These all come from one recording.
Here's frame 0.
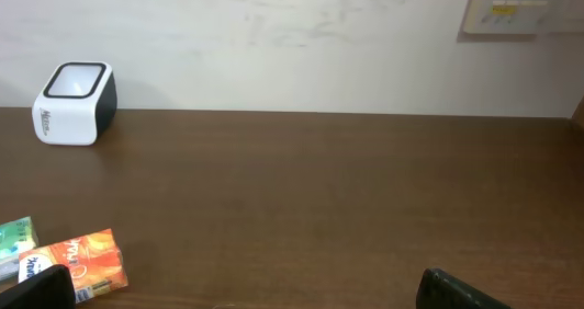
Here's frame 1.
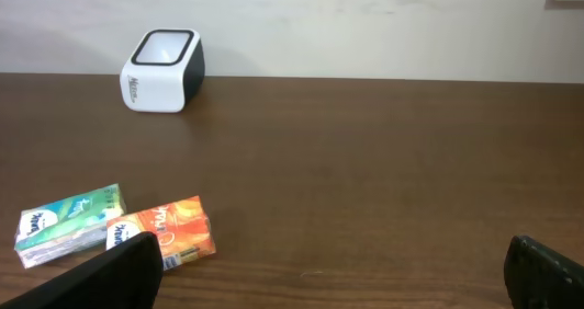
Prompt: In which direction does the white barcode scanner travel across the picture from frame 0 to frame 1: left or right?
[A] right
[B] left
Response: A

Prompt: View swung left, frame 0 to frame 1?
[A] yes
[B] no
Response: A

